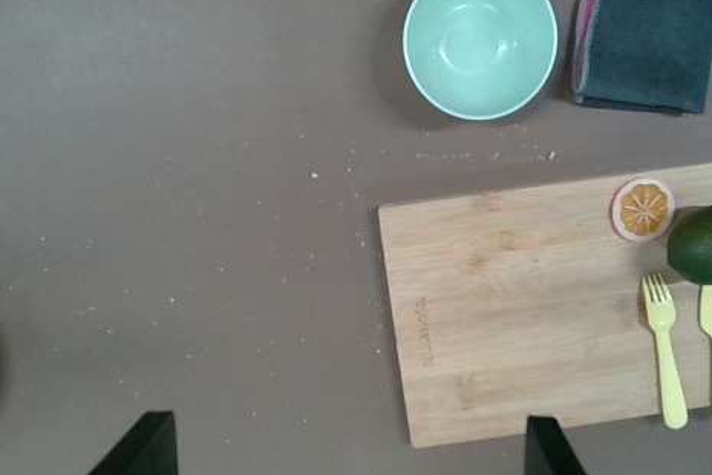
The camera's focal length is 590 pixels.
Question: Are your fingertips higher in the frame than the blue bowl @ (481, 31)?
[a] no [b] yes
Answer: a

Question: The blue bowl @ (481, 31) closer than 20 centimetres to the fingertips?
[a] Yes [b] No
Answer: b

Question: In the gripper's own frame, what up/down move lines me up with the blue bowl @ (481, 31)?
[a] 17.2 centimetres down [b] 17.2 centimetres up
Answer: b

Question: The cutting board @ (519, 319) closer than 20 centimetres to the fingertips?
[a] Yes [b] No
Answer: b

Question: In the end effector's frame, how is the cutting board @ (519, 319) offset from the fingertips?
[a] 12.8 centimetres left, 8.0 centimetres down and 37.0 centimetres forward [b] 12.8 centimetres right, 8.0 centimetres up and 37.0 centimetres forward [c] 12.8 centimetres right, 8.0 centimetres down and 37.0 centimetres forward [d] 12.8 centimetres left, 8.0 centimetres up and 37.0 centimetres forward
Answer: c

